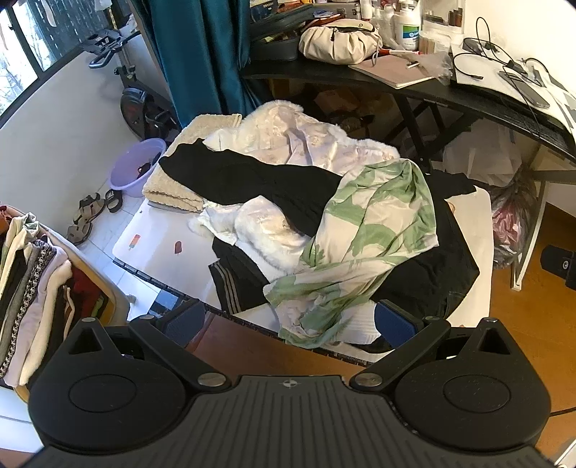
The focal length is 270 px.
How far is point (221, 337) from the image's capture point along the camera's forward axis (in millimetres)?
1032

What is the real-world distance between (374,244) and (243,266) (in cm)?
25.9

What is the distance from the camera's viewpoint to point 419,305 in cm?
39.6

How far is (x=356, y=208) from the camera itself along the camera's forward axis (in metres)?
0.50

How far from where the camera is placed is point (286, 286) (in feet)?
1.52

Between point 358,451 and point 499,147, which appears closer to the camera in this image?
point 358,451

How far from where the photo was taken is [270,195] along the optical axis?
568 millimetres

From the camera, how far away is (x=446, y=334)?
81 millimetres

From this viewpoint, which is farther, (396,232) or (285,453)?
(396,232)

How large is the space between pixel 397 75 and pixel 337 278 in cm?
50.7

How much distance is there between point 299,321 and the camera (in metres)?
0.47

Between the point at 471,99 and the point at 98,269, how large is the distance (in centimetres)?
104.1

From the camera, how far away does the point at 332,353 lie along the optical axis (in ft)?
1.53

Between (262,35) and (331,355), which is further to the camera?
(262,35)

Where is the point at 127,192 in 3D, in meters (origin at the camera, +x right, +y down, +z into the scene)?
(-1.007, -0.297, 1.450)

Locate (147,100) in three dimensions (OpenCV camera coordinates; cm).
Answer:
(-84.3, -83.2, 128.4)

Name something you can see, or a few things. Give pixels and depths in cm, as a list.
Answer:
- beige towel [165, 187]: 63.6 cm
- purple basin [133, 169]: 154.3 cm
- white fluffy garment [299, 137]: 68.6 cm
- low white table [479, 230]: 53.1 cm
- black garment [252, 180]: 60.2 cm

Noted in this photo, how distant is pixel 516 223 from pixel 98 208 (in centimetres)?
228.1
